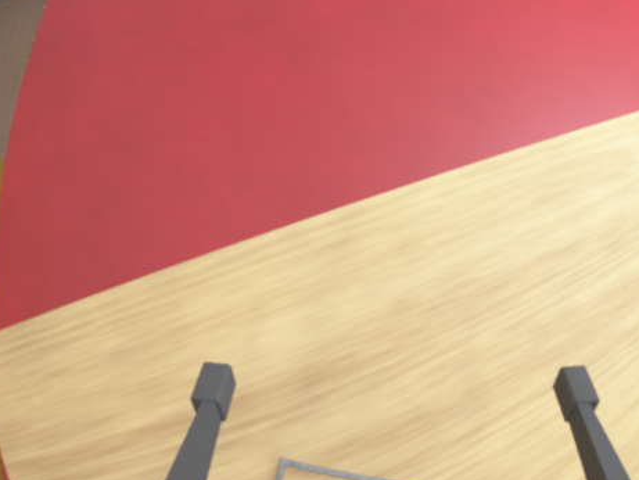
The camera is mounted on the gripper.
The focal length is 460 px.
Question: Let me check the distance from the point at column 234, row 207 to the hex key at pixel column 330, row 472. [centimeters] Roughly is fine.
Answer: approx. 17 centimeters

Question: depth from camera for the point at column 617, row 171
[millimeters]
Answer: approx. 310 millimeters

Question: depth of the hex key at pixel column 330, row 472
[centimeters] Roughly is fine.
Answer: approx. 23 centimeters

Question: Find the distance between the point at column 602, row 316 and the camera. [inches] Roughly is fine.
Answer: approx. 11 inches

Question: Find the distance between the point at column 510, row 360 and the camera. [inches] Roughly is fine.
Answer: approx. 10 inches

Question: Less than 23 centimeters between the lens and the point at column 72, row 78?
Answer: no

